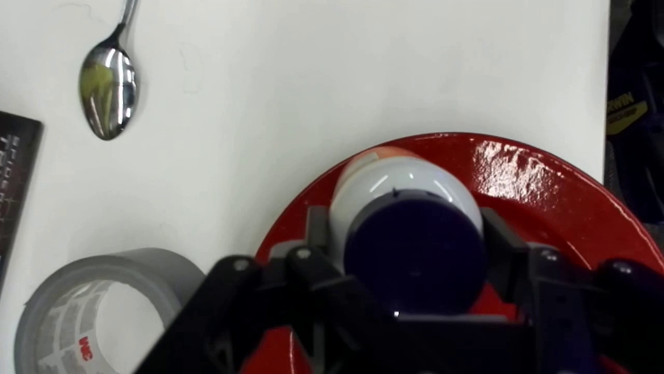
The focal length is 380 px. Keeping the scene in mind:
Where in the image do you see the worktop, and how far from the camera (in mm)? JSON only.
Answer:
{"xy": [249, 93], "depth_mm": 270}

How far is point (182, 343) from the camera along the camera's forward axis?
8.4 centimetres

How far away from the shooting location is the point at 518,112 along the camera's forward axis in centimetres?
25.5

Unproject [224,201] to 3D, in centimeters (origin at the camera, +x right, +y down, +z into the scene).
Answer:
(-7.6, 1.0, 26.6)

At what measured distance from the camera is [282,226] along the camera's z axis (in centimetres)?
23.8

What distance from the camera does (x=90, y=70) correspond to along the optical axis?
0.890 feet

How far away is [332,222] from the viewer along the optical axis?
0.511 feet

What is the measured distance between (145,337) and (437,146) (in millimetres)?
234

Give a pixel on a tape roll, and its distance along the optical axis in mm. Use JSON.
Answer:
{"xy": [72, 327], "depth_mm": 242}

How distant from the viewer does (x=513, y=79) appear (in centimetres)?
25.7

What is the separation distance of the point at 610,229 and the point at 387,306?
0.155m

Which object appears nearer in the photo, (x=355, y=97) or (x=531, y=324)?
(x=531, y=324)

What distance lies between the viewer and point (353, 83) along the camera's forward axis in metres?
0.264

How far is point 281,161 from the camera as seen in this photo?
265 millimetres

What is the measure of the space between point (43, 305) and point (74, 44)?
0.186 metres

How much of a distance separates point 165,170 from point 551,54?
27.7 centimetres

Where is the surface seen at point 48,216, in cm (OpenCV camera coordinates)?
(-20.5, 2.1, 27.5)

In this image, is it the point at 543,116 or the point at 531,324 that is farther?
the point at 543,116

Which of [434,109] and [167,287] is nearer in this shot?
[167,287]
